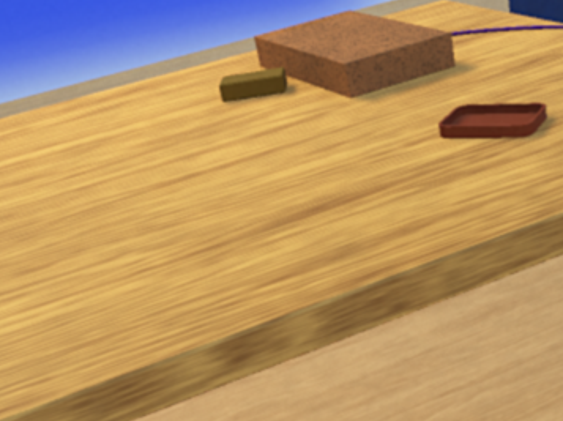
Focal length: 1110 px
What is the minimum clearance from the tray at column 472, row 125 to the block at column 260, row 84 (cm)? About 23.3 centimetres
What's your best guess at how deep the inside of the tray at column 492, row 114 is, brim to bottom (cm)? About 0.8 centimetres
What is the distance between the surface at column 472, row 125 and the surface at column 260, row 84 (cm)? About 29.5 centimetres
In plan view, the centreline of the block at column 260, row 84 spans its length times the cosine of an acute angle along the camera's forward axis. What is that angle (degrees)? About 82°
